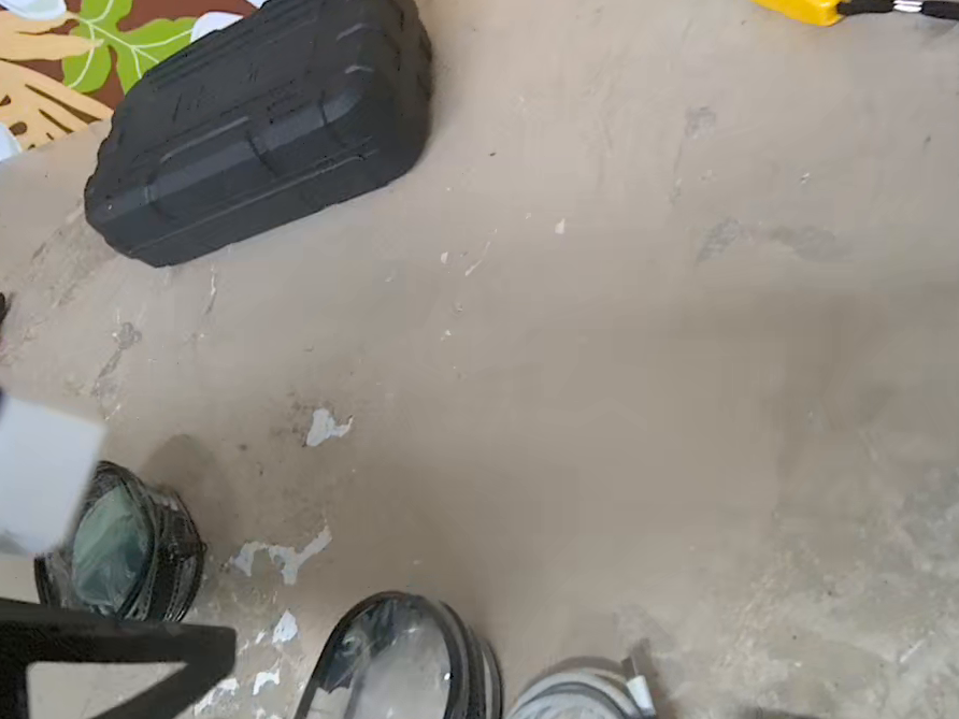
What would a ruler say the case at pixel 276,119 is, lengthwise?
Options: 15.8 cm | 9.9 cm | 25.2 cm | 6.2 cm
25.2 cm
Tell me how far into the scene the case at pixel 276,119 sits, measured from the camera.
Options: 42.6 cm | 25.3 cm
42.6 cm
